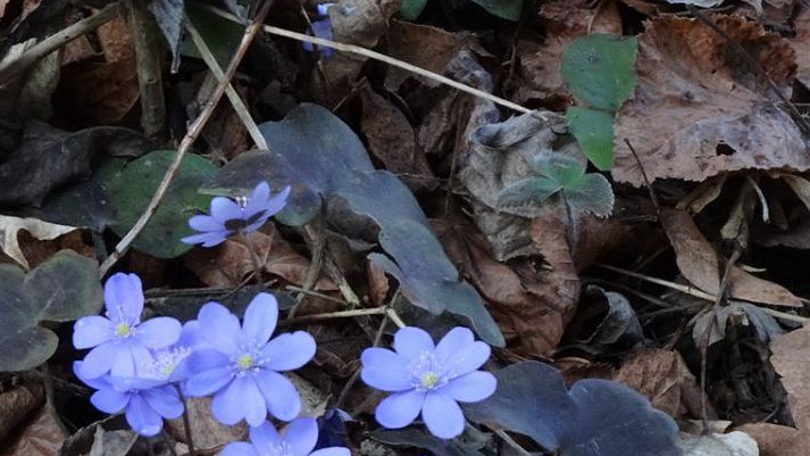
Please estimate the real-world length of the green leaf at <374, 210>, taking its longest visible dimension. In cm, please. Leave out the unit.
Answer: 6.3
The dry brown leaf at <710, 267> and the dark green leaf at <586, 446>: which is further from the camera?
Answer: dry brown leaf
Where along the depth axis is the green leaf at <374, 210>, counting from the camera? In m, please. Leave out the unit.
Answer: 0.310
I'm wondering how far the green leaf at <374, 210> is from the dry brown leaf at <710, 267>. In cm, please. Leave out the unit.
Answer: 8.8
